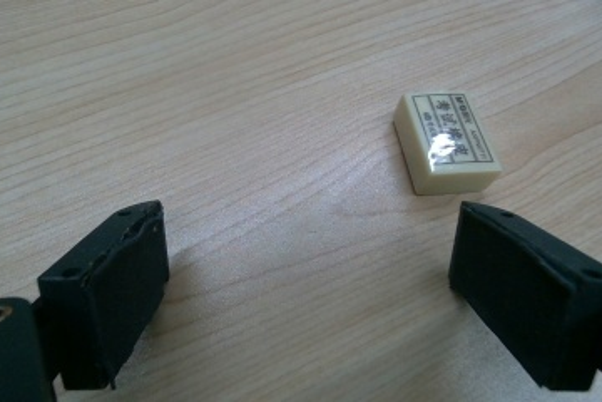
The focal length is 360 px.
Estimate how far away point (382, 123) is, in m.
0.129
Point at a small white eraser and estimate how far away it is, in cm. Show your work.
Position in the image: (447, 149)
Edges: (432, 95), (461, 191)
Size in pixels = sqrt((461 - 432)^2 + (191 - 95)^2) = 100 px
Actual size ≈ 3.3 cm
Depth = focal length * actual size / size in pixels = 360 * 3.3 / 100 = 11.9 cm
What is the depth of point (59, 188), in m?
0.116
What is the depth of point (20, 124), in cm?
12.8
